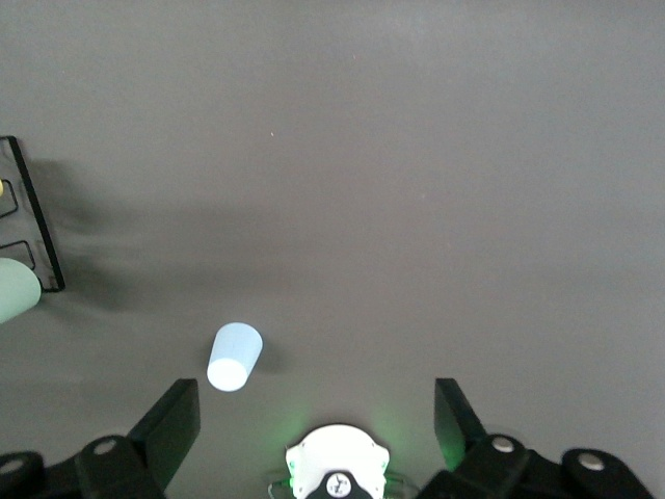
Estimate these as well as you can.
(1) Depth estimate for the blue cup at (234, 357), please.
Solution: 57.0 centimetres
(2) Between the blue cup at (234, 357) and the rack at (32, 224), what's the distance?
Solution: 34.7 centimetres
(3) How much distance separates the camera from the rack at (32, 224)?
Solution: 57.1 centimetres
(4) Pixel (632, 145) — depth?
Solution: 54.7 centimetres
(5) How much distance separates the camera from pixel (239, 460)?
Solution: 75.5 centimetres
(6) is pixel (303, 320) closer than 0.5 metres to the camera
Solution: no
